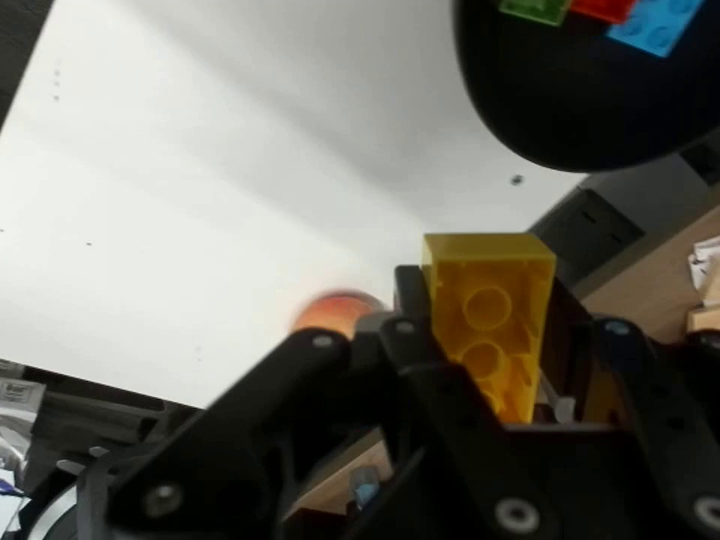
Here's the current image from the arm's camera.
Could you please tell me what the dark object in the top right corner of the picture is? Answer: It is a black, rounded container with colourful toy bricks in it.
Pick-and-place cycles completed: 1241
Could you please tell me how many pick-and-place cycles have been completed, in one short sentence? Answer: 1241 pick-and-place cycles have been completed.
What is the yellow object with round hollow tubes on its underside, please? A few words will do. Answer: A toy building brick
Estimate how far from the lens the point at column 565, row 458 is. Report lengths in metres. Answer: 0.087 m
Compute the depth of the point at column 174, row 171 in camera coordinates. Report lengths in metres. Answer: 0.299 m
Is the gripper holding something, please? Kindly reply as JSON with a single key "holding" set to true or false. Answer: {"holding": true}
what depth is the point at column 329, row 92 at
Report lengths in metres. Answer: 0.281 m
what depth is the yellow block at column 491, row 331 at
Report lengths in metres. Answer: 0.142 m
